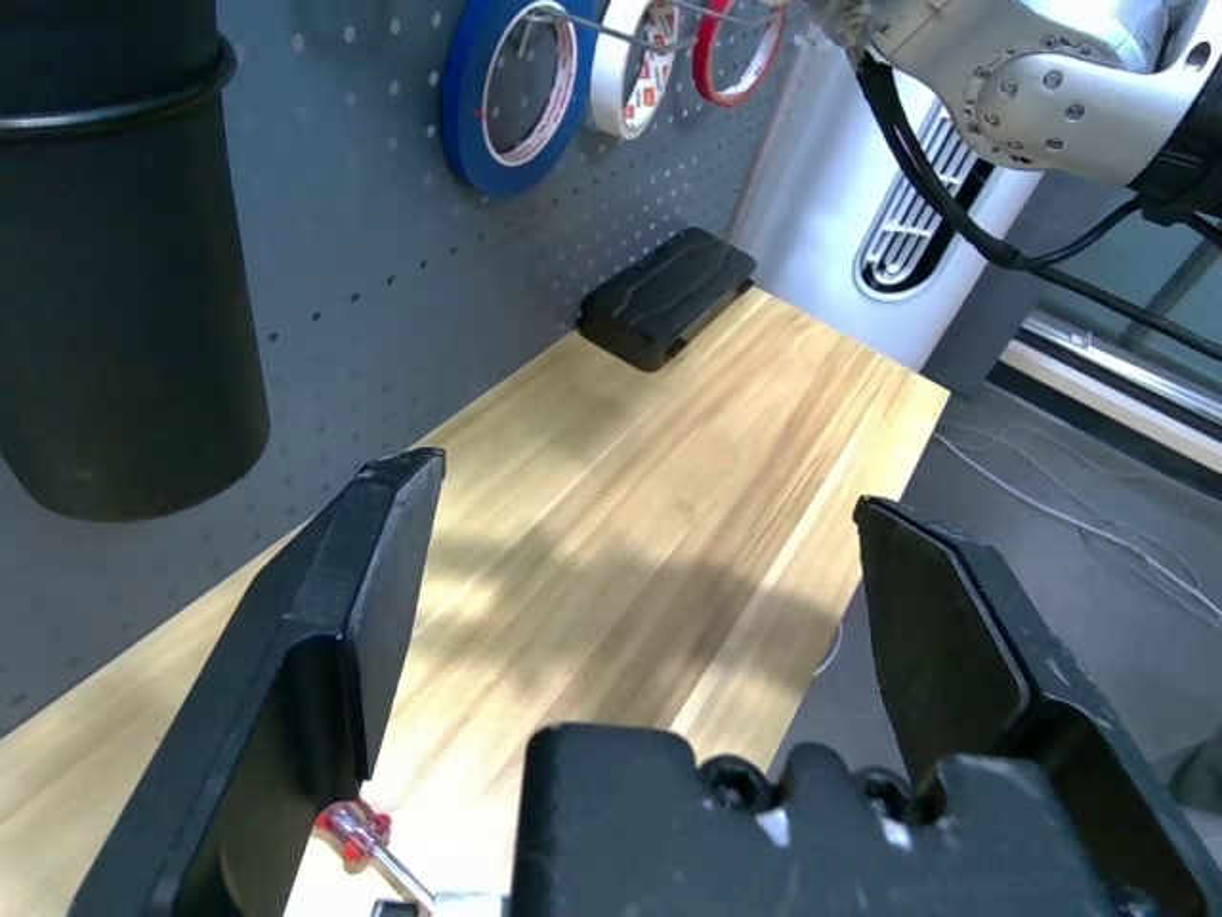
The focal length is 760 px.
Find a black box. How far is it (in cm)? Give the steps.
Position in the image: (667, 295)
Edge pixels: (636, 264), (699, 331)
Size in the image = √((699 − 636)² + (331 − 264)²) = 92 px
True size ≈ 8.2 cm
Depth = focal length × true size / size in the image = 760 × 8.2 / 92 = 67.7 cm
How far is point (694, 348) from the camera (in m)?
0.654
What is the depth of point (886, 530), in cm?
11.7
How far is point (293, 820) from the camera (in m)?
0.082
